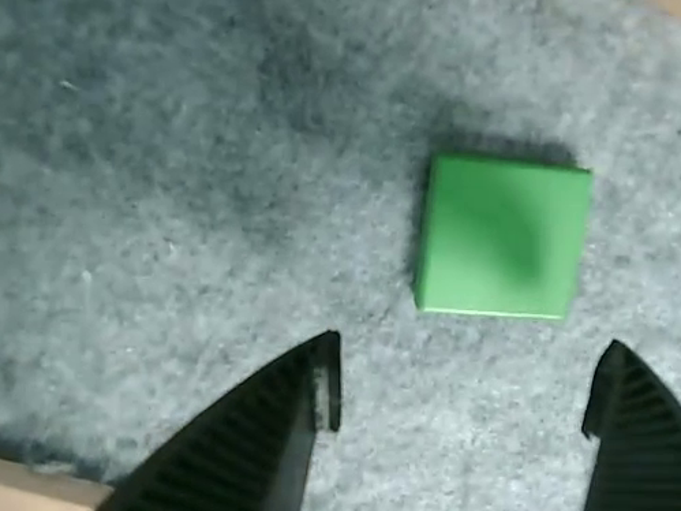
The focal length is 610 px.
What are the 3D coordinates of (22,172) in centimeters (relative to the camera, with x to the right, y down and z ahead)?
(-6.8, -1.8, 13.8)

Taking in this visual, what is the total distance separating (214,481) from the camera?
0.088 meters

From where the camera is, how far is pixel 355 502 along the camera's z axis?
0.161 m

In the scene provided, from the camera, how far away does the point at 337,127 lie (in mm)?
142

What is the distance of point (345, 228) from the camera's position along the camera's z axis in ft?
0.466

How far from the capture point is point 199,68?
0.138 meters

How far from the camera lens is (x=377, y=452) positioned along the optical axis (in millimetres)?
157

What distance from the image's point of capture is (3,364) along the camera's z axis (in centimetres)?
15.0

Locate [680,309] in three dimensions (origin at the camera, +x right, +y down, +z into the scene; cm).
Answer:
(8.3, 1.3, 14.7)

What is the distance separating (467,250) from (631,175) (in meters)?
0.048

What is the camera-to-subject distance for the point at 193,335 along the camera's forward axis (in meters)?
0.148

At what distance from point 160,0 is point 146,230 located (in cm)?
5.0

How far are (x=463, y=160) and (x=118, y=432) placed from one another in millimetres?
105

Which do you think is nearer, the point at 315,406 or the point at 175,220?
the point at 315,406

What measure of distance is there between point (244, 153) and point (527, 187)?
65 mm

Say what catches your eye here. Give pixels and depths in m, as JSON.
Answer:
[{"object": "green square", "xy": [502, 235], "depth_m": 0.140}]

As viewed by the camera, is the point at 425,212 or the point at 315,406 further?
the point at 425,212
